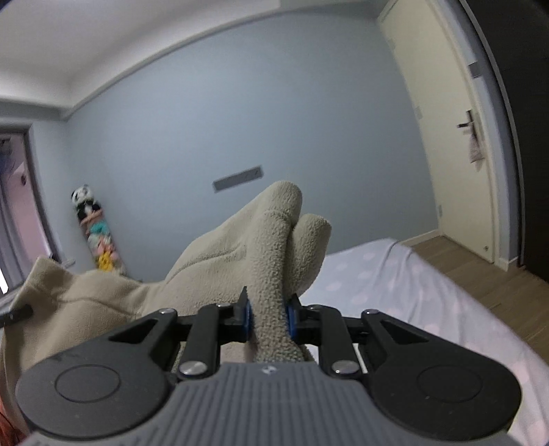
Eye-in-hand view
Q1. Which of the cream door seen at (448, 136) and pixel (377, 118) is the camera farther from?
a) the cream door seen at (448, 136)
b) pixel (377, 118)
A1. b

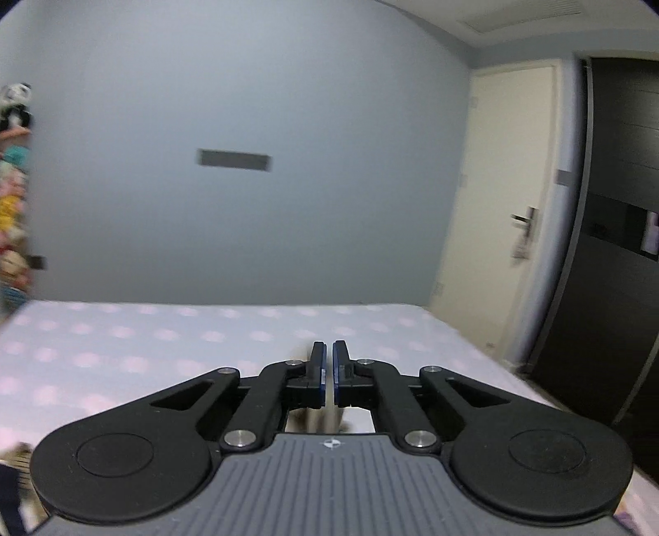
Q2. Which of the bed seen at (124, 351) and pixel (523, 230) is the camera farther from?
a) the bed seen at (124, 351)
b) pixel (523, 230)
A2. b

